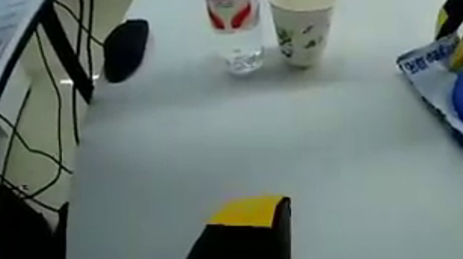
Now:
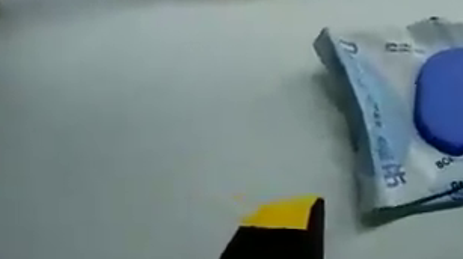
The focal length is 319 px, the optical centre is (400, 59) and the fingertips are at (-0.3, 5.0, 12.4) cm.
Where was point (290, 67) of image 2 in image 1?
[349, 133]
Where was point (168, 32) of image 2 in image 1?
[257, 115]
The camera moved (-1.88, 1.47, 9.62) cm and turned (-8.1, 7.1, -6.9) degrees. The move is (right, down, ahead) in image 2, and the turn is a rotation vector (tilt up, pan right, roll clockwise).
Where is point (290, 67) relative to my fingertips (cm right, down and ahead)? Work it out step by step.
Match in image 1: (349, 133)
Lens distortion: too large to triangulate
Depth ≈ 19.1 cm
Right of the camera ≈ -6.9 cm
Down from the camera ≈ 0.5 cm
Offset = (right, down, depth) - fingertips = (-6.9, 0.5, 19.1) - (-0.3, 5.0, 12.4) = (-6.6, -4.5, 6.7) cm
If I closed now, would that point be between the fingertips? no
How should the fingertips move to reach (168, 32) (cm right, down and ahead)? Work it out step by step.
Match in image 1: (257, 115)
Lens distortion: too large to triangulate
Depth ≈ 17.0 cm
Right of the camera ≈ -15.4 cm
Down from the camera ≈ -1.8 cm
Offset = (right, down, depth) - fingertips = (-15.4, -1.8, 17.0) - (-0.3, 5.0, 12.4) = (-15.1, -6.8, 4.6) cm
If I closed now, would that point be between the fingertips? no
